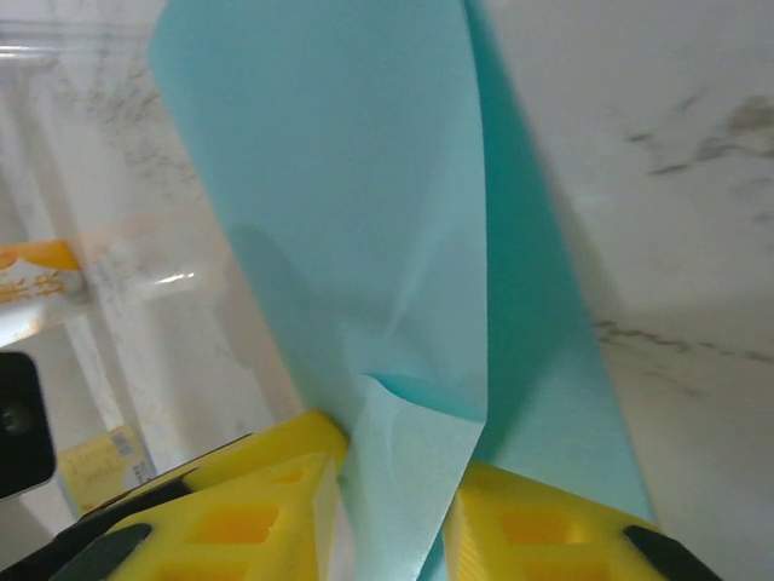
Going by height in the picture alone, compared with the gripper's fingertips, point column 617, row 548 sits lower.
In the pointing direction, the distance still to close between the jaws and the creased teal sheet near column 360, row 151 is 30 mm.
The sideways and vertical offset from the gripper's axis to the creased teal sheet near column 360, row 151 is 6 mm left and 58 mm up.
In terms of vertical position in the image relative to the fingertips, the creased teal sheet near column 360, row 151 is further up.
